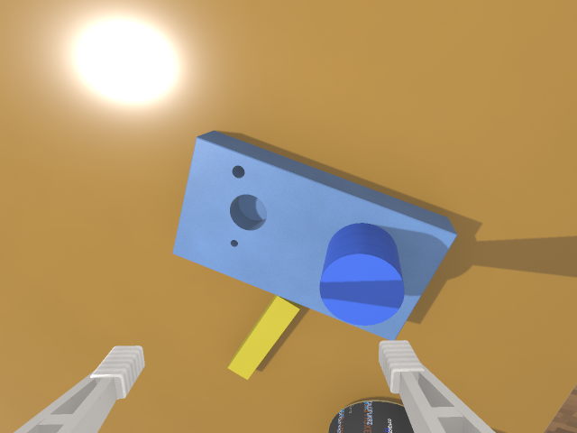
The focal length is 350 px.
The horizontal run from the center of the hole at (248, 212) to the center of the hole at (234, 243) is 20 mm.
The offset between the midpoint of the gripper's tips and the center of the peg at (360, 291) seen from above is 30 mm.
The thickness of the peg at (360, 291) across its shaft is 35 mm.
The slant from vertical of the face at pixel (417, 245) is 90°.
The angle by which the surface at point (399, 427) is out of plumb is 0°.
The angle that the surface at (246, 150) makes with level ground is 90°.
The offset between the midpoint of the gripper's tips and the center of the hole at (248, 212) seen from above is 32 mm.
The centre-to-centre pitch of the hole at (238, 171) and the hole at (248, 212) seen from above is 21 mm.
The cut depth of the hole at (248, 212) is 14 mm.
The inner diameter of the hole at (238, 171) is 6 mm.
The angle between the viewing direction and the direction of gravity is 25°.
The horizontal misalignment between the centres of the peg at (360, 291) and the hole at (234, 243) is 67 mm.
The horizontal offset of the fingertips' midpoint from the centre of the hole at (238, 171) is 48 mm.
